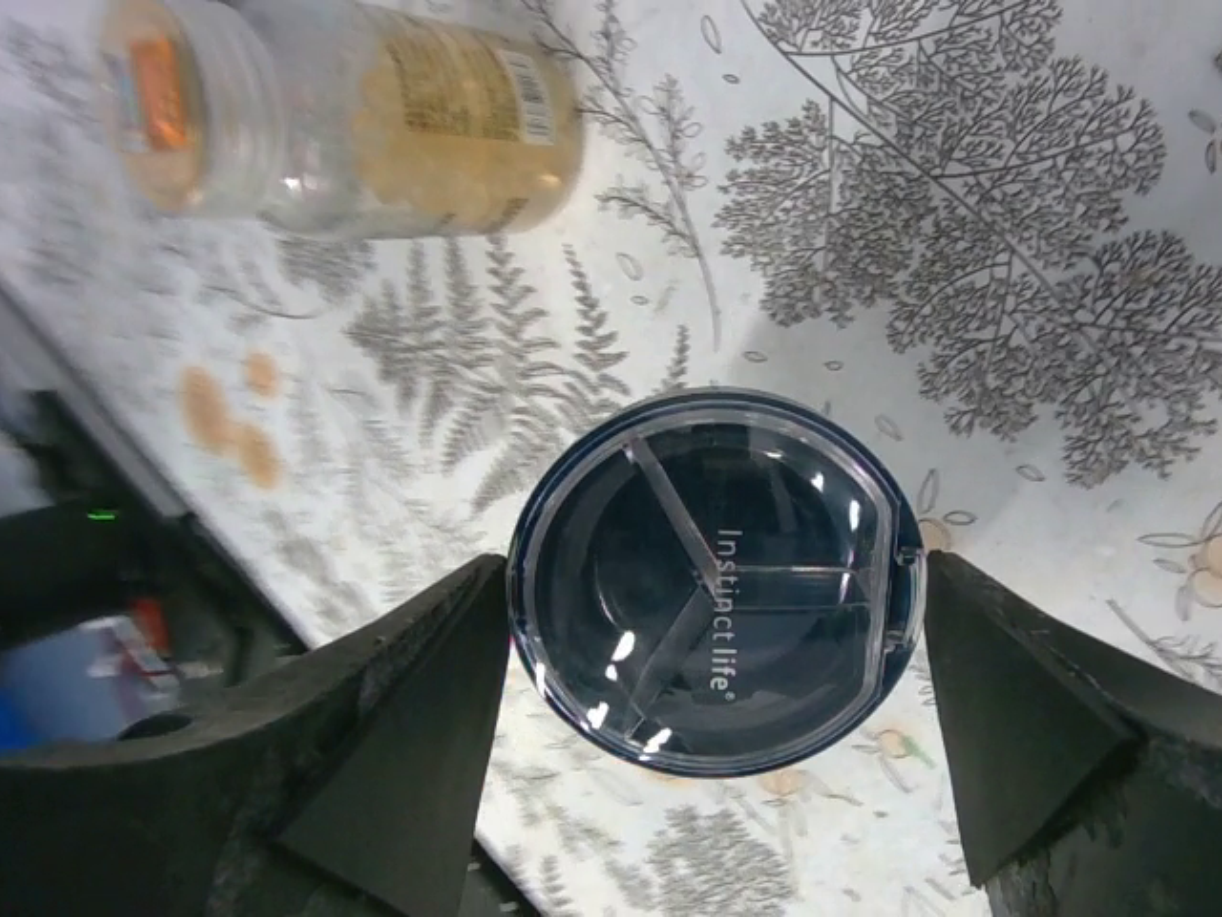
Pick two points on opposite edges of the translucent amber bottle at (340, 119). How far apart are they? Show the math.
True size ~ 10.0 cm
Endpoints: (105, 119), (577, 119)
Apparent size = 577 - 105 = 472 px
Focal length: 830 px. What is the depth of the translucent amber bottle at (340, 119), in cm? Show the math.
Distance from the camera = focal length * true size / apparent size = 830 * 10.0 / 472 = 17.6 cm
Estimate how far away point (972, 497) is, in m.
0.186
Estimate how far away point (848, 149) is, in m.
0.180
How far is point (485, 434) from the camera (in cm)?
26.6
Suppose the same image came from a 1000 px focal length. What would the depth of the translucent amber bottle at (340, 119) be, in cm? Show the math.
Distance from the camera = focal length * true size / apparent size = 1000 * 10.0 / 472 = 21.2 cm
